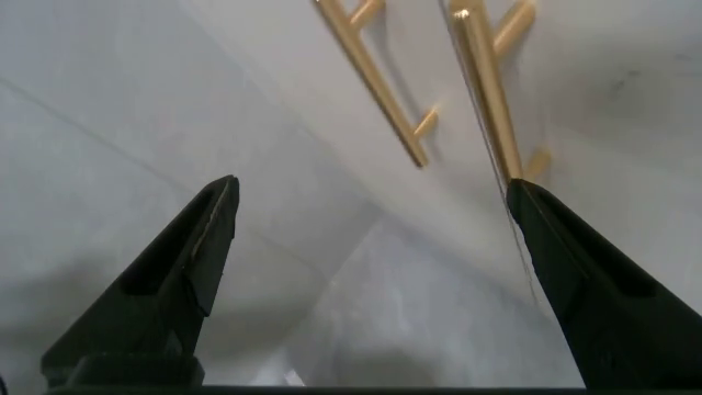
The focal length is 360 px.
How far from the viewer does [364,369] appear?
79.6 centimetres

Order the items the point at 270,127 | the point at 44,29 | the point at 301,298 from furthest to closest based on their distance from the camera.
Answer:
the point at 301,298 > the point at 270,127 > the point at 44,29

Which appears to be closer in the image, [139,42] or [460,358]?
[139,42]

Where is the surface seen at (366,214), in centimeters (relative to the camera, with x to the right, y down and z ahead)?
(4.1, 3.9, 81.6)

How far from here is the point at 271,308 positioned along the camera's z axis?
791 millimetres

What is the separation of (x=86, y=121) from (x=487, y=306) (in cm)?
73.1

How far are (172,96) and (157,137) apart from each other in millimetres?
62

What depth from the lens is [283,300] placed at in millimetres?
800

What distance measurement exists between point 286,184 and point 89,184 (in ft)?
0.966

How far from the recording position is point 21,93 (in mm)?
394

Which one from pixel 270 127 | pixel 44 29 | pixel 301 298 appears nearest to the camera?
pixel 44 29

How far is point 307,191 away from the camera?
0.689m

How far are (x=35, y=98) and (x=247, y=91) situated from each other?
9.67 inches

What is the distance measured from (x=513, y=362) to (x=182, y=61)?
28.58 inches

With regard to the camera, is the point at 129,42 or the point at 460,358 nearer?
the point at 129,42

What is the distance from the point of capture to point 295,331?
34.61 inches

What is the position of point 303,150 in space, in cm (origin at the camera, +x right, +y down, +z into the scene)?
(-8.1, -8.3, 63.6)

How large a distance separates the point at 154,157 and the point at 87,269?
0.649 feet

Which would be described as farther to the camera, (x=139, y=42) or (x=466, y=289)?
(x=466, y=289)

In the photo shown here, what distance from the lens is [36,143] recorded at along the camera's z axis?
42.1 cm

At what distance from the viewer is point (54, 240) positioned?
0.481m

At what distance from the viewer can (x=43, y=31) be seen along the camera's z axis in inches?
15.01

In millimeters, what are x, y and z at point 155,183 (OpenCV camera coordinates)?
(-283, -20, 520)
